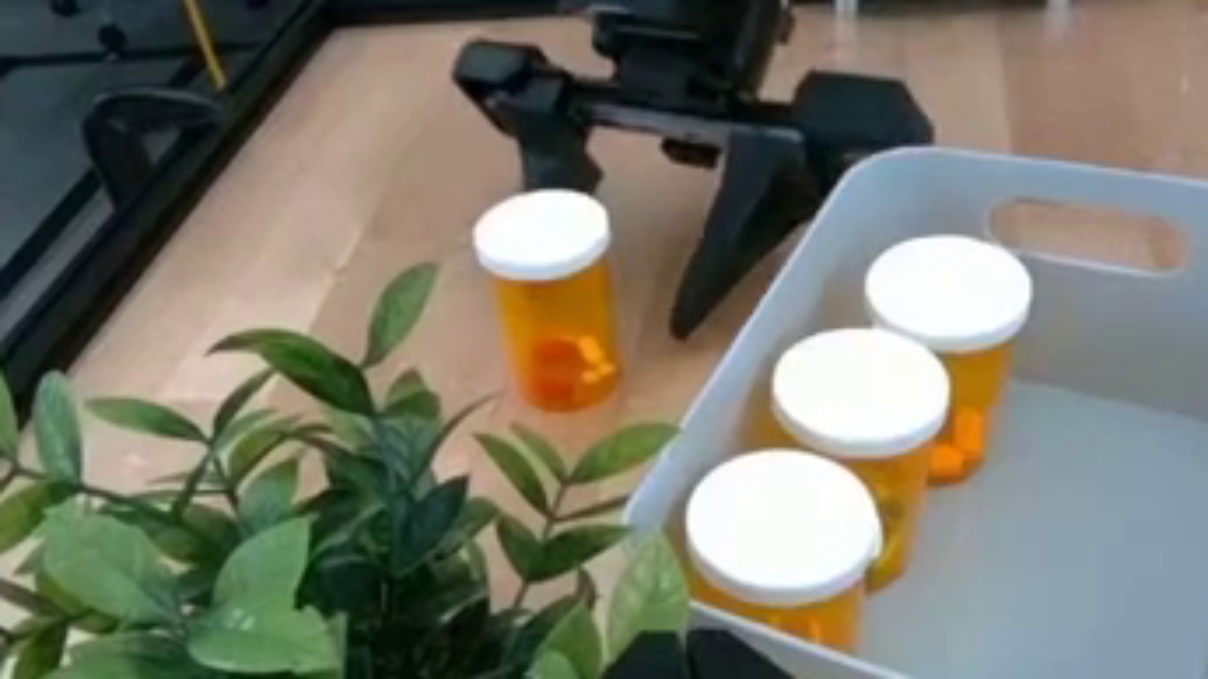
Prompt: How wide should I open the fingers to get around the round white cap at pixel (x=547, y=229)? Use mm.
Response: 43mm.

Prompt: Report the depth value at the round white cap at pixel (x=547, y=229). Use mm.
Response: 365mm.

